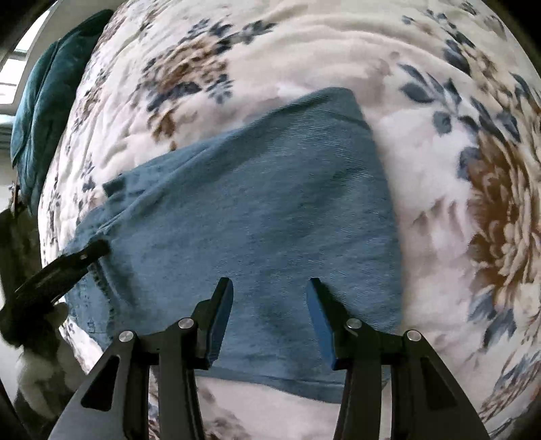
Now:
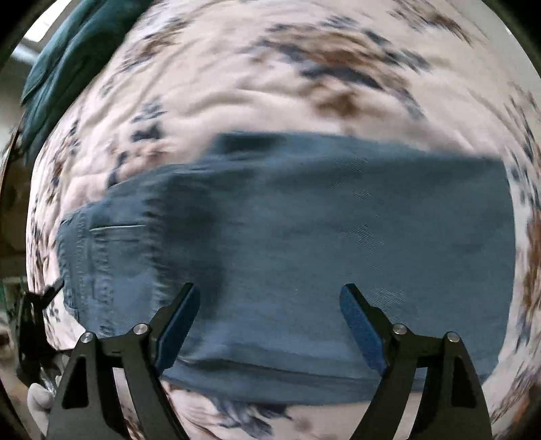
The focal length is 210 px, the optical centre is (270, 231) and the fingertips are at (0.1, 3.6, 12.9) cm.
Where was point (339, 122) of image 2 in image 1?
[167, 141]
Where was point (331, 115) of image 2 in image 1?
[162, 138]
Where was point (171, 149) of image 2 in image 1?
[97, 195]
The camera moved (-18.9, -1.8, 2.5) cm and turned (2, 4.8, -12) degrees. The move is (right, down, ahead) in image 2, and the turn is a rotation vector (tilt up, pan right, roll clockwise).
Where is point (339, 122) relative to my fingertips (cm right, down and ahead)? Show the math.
Same point in image 1: (167, 141)
Lens distortion: too large to triangulate
Depth by eye ≈ 17.7 cm
Right of the camera ≈ 6.8 cm
Down from the camera ≈ -10.7 cm
From the fingertips = (right, down, depth) − fingertips = (6.8, -10.7, 17.7) − (0.1, 3.6, 12.9) = (6.7, -14.3, 4.8) cm
Between the fingers? no
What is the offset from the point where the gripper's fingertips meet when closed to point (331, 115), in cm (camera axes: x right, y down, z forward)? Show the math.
Same point in image 1: (162, 138)
Lens distortion: too large to triangulate
Depth by eye ≈ 18.0 cm
Right of the camera ≈ 6.0 cm
Down from the camera ≈ -11.6 cm
From the fingertips = (right, down, depth) − fingertips = (6.0, -11.6, 18.0) − (0.1, 3.6, 12.9) = (5.9, -15.2, 5.1) cm
Between the fingers? no
